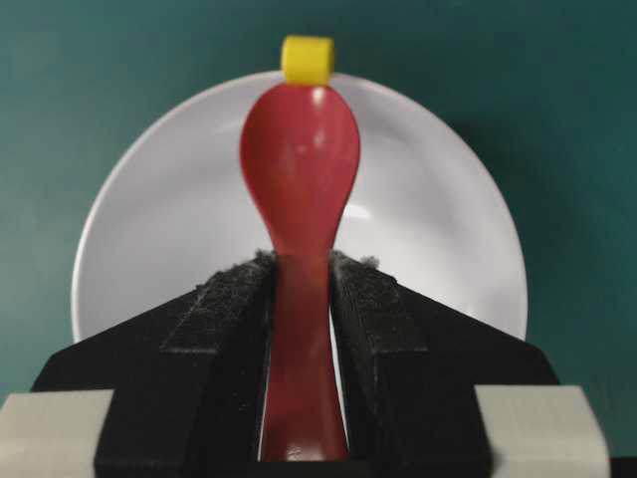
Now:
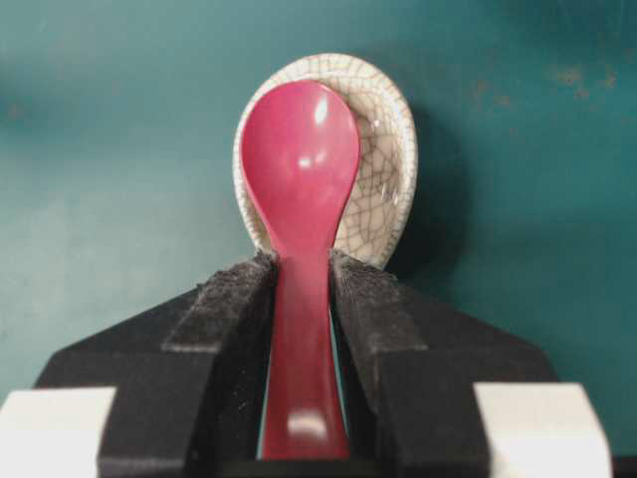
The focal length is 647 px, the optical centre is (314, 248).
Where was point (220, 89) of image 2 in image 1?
out of view
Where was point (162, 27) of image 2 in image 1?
out of view
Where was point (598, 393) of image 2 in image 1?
out of view
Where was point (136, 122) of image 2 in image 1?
out of view
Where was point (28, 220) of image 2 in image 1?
out of view
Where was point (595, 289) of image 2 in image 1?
out of view
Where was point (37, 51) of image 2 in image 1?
out of view
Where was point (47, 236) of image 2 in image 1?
out of view
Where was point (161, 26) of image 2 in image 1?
out of view
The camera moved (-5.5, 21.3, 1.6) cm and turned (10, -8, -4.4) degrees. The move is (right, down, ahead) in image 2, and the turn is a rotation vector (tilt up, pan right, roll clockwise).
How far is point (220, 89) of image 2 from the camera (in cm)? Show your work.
In image 1: out of view, so can't triangulate
Estimated depth: about 26.9 cm
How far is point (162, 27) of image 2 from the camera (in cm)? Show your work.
In image 1: out of view, so can't triangulate
Estimated depth: about 28.7 cm
